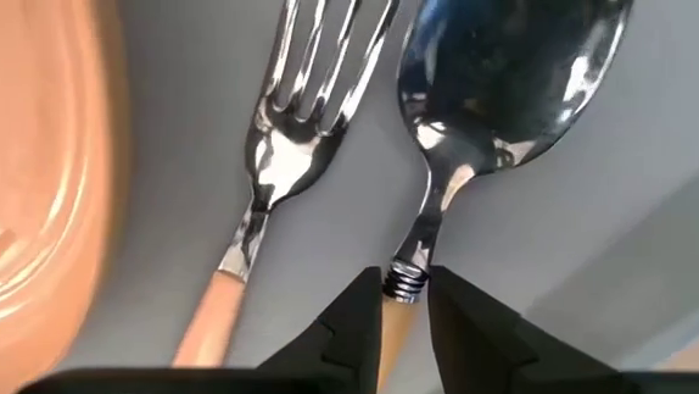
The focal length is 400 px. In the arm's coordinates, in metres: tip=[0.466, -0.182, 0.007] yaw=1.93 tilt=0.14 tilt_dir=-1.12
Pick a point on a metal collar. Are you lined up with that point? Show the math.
Metal collar: at (404, 281)
Where the gripper would land: (406, 287)
Offset right in the picture ≈ 0.000 m
Offset up in the picture ≈ 0.004 m
Picture right, in the arm's axes = (cos(yaw), sin(yaw)) = (cos(1.93), sin(1.93)) = (-0.352, 0.936)
Picture up, in the arm's axes = (-sin(yaw), cos(yaw)) = (-0.936, -0.352)
Move = offset right · picture right + offset up · picture up = 0.000 · (-0.352, 0.936) + 0.004 · (-0.936, -0.352) = (-0.004, -0.001) m
Target = tip + move = (0.466, -0.182) + (-0.004, -0.001) = (0.462, -0.183) m
Length of the move = √((-0.004)² + (-0.001)²) = 0.004 m
Lined up (within 0.02 m)? 0.004 < 0.02, so yes
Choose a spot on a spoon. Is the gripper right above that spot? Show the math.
Spoon: at (514, 73)
Where the gripper would land: (406, 287)
Offset right in the picture ≈ 0.020 m
Offset up in the picture ≈ 0.056 m
Picture right, in the arm's axes = (cos(yaw), sin(yaw)) = (cos(1.93), sin(1.93)) = (-0.352, 0.936)
Picture up, in the arm's axes = (-sin(yaw), cos(yaw)) = (-0.936, -0.352)
Move = offset right · picture right + offset up · picture up = 0.020 · (-0.352, 0.936) + 0.056 · (-0.936, -0.352) = (-0.059, -0.001) m
Target = tip + move = (0.466, -0.182) + (-0.059, -0.001) = (0.407, -0.183) m
Length of the move = √((-0.059)² + (-0.001)²) = 0.059 m
Lined up (within 0.02 m)? 0.059 ≥ 0.02, so no
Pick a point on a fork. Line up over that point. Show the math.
Fork: at (284, 134)
Where the gripper would land: (406, 287)
Offset right in the picture ≈ -0.031 m
Offset up in the picture ≈ 0.042 m
Picture right, in the arm's axes = (cos(yaw), sin(yaw)) = (cos(1.93), sin(1.93)) = (-0.352, 0.936)
Picture up, in the arm's axes = (-sin(yaw), cos(yaw)) = (-0.936, -0.352)
Move = offset right · picture right + offset up · picture up = -0.031 · (-0.352, 0.936) + 0.042 · (-0.936, -0.352) = (-0.028, -0.044) m
Target = tip + move = (0.466, -0.182) + (-0.028, -0.044) = (0.438, -0.226) m
Length of the move = √((-0.028)² + (-0.044)²) = 0.052 m
Lined up before moving (within 0.02 m)? 0.052 ≥ 0.02, so no
